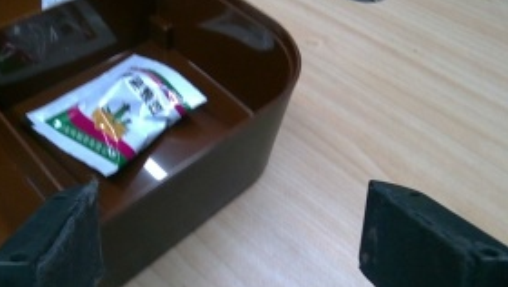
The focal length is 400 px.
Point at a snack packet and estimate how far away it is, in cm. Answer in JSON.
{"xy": [106, 118], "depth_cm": 20.6}
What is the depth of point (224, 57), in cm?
22.9
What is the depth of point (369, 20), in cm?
30.7
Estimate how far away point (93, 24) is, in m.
0.227
